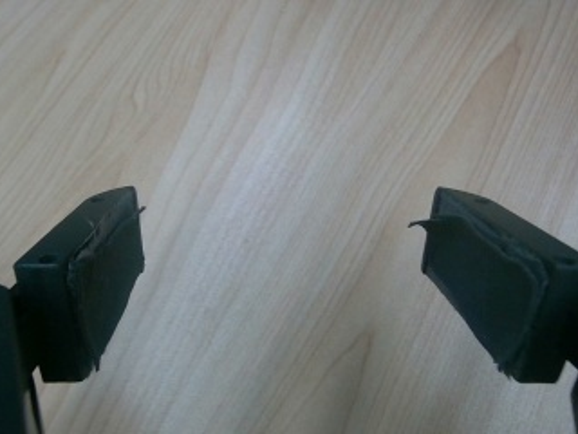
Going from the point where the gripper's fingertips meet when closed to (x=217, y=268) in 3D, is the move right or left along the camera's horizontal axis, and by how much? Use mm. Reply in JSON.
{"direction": "left", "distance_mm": 29}

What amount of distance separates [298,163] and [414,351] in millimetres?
87

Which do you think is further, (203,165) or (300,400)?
(203,165)

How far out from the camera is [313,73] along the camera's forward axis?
0.636 ft

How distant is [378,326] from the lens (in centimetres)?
14.3

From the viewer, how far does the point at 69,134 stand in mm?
203

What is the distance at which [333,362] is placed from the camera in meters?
0.140

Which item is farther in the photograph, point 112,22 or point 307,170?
point 112,22

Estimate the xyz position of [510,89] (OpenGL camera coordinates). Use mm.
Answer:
(93, 54, -173)

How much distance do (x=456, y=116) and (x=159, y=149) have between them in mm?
135

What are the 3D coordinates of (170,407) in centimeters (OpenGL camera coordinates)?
(-4.4, -7.0, -14.0)

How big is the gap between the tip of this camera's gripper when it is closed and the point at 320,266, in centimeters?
4.4

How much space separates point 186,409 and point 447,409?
89mm

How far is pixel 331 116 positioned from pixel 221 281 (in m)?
0.089

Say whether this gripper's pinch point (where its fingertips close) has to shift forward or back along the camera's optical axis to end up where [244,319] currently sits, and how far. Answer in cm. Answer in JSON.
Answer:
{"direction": "forward", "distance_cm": 3.6}

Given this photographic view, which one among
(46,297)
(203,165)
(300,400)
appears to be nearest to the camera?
(46,297)

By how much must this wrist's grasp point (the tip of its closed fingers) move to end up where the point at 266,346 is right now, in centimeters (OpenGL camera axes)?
(-0.8, -4.0, -3.1)

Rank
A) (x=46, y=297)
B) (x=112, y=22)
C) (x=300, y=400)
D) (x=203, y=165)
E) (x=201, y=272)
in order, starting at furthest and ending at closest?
(x=112, y=22) > (x=203, y=165) > (x=201, y=272) > (x=300, y=400) > (x=46, y=297)

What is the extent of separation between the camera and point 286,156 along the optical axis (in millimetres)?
176

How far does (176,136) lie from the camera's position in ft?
0.625

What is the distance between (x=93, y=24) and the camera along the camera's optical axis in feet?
0.785

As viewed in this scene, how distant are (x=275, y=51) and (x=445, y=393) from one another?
0.170 meters

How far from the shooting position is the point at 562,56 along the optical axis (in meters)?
0.176

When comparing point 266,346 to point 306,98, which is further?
point 306,98

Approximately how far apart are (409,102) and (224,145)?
0.085m

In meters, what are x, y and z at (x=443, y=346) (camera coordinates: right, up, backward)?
(0.052, -0.044, -0.137)

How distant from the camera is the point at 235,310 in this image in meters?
0.152
